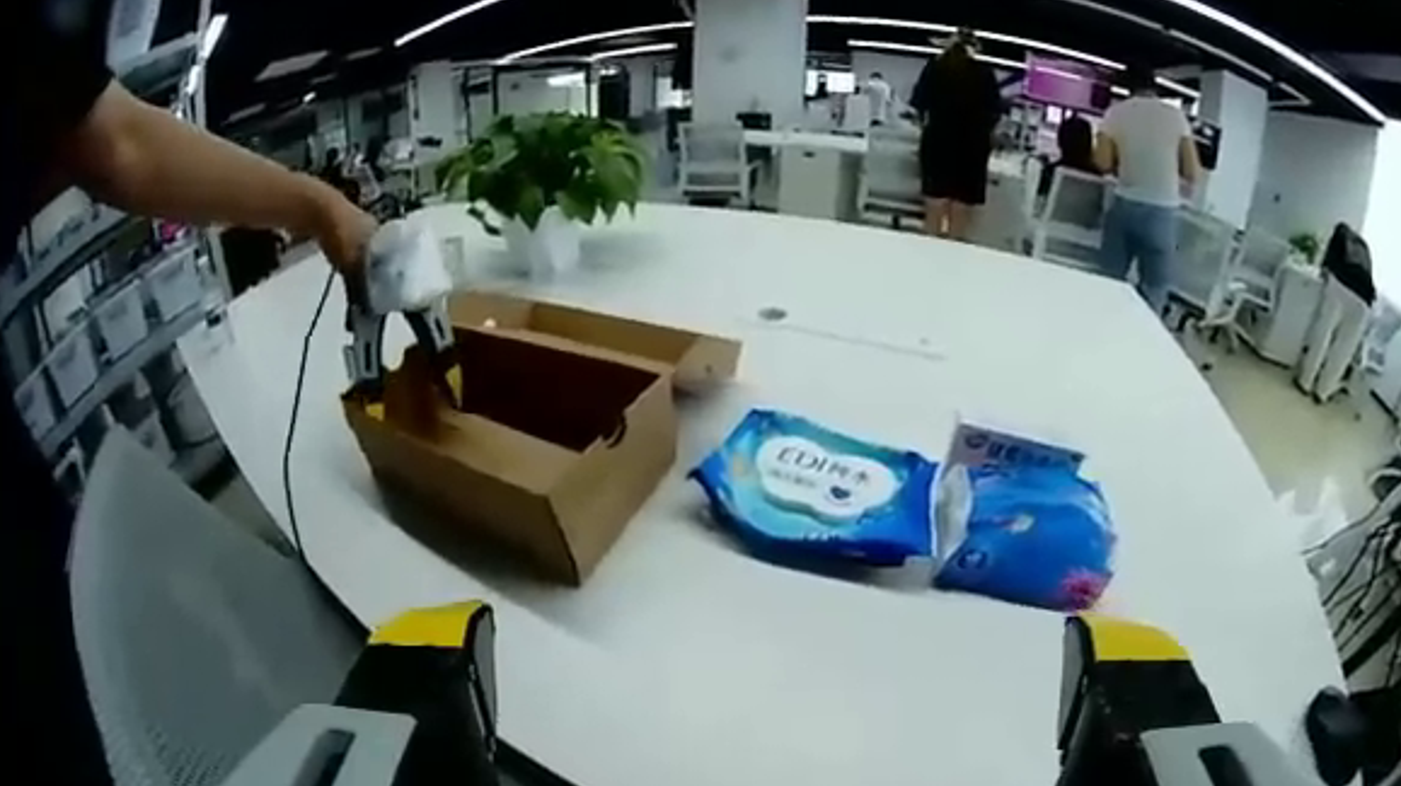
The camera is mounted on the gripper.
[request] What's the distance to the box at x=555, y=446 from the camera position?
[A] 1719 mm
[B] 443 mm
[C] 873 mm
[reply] B
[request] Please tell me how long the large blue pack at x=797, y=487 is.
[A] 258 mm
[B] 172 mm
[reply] B
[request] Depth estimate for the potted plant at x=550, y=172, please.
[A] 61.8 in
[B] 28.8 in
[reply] B
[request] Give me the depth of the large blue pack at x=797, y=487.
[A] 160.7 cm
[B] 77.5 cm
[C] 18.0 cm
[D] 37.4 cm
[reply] D
